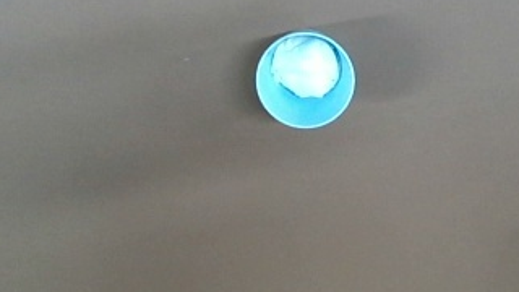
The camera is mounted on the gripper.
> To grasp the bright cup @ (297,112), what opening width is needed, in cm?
8.4 centimeters.
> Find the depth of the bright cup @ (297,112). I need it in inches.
21.4 inches.
